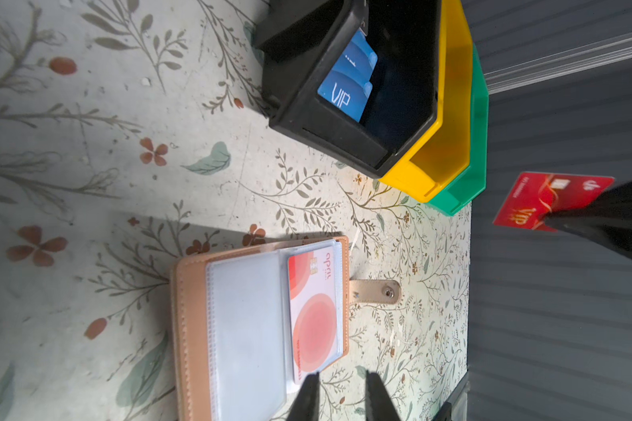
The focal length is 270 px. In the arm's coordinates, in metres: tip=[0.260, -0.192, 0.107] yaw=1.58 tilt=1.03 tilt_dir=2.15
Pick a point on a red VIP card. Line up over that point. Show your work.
Red VIP card: at (530, 202)
Spot straight below the gripper: (234, 346)
Offset right in the image ≈ 0.193 m
Offset up in the image ≈ 0.076 m
Image right, in the arm's axes = (cos(yaw), sin(yaw)) = (cos(1.58), sin(1.58)) = (-0.009, 1.000)
Image up, in the arm's axes = (-sin(yaw), cos(yaw)) = (-1.000, -0.009)
Move = offset right · image right + offset up · image up = 0.193 · (-0.009, 1.000) + 0.076 · (-1.000, -0.009) = (-0.078, 0.192) m
Goal = tip + move = (0.260, -0.192) + (-0.078, 0.192) = (0.182, 0.000) m
Distance to move = √((-0.078)² + 0.192²) = 0.207 m
Lined up before the move (within 0.02 m)? 0.207 ≥ 0.02, so no
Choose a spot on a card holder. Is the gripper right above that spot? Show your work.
Card holder: at (193, 327)
Spot straight below the gripper: (234, 346)
Offset right in the image ≈ -0.022 m
Offset up in the image ≈ 0.015 m
Image right, in the arm's axes = (cos(yaw), sin(yaw)) = (cos(1.58), sin(1.58)) = (-0.009, 1.000)
Image up, in the arm's axes = (-sin(yaw), cos(yaw)) = (-1.000, -0.009)
Move = offset right · image right + offset up · image up = -0.022 · (-0.009, 1.000) + 0.015 · (-1.000, -0.009) = (-0.015, -0.022) m
Goal = tip + move = (0.260, -0.192) + (-0.015, -0.022) = (0.245, -0.214) m
Distance to move = √((-0.015)² + (-0.022)²) = 0.027 m
Lined up (within 0.02 m)? 0.027 ≥ 0.02, so no
